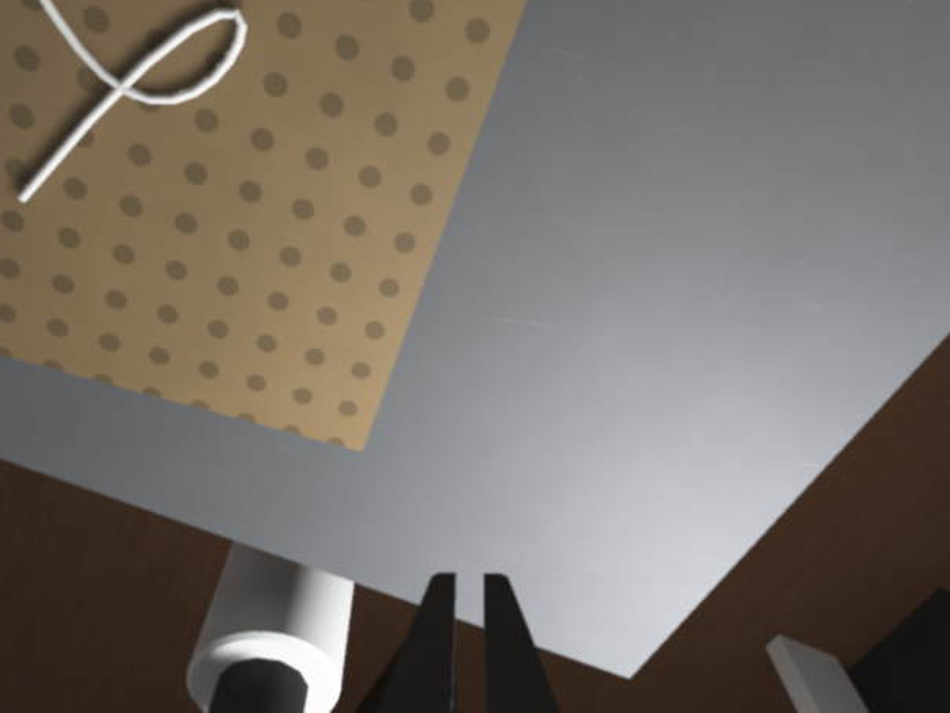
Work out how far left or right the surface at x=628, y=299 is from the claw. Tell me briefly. My estimate is 7.5 cm to the right.
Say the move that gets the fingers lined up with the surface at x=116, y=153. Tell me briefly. You'd go 14.9 cm to the left and 4.0 cm up.
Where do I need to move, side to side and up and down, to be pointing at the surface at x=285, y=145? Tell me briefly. Shift 7.9 cm to the left and 4.3 cm up.
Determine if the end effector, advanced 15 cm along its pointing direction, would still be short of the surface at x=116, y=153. yes
